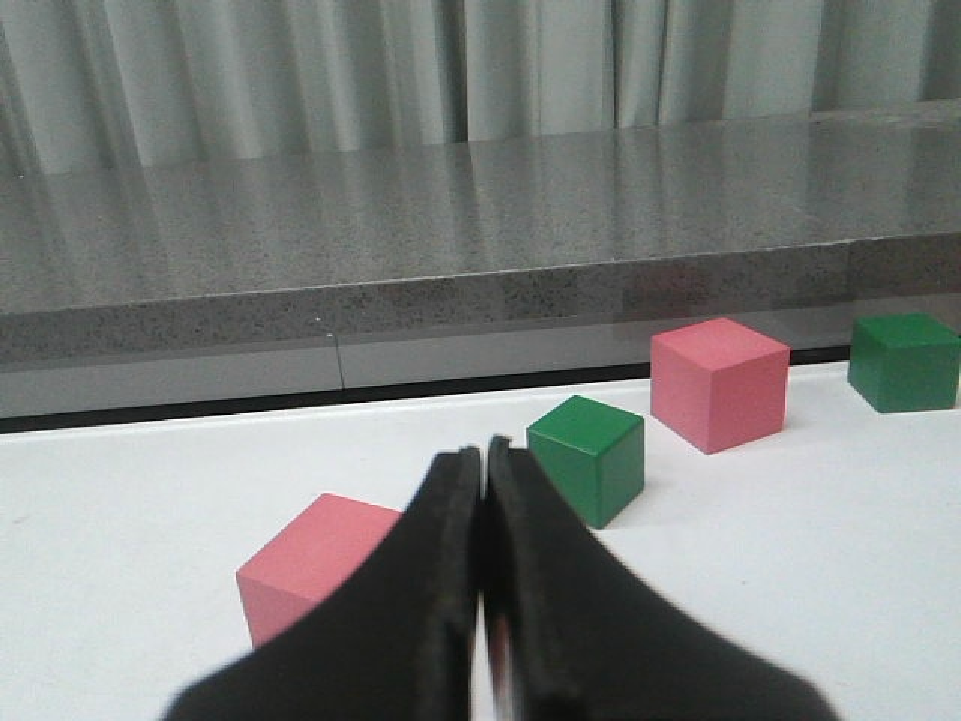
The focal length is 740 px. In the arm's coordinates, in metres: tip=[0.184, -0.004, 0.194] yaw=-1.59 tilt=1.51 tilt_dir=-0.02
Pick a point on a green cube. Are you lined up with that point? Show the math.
Green cube: at (586, 443)
Where the gripper would land if lowered straight down: below the image
Error right in the image ≈ 0.046 m
Error up in the image ≈ 0.242 m
Image right, in the arm's axes = (cos(yaw), sin(yaw)) = (cos(-1.59), sin(-1.59)) = (-0.019, -1.000)
Image up, in the arm's axes = (-sin(yaw), cos(yaw)) = (1.000, -0.019)
Move = error right × image right + error up × image up = 0.046 × (-0.019, -1.000) + 0.242 × (1.000, -0.019) = (0.241, -0.051) m
New position = tip + move = (0.184, -0.004) + (0.241, -0.051) = (0.425, -0.055) m
Length of the move = √(0.241² + (-0.051)²) = 0.246 m
Lined up (within 0.02 m)? 0.246 ≥ 0.02, so no
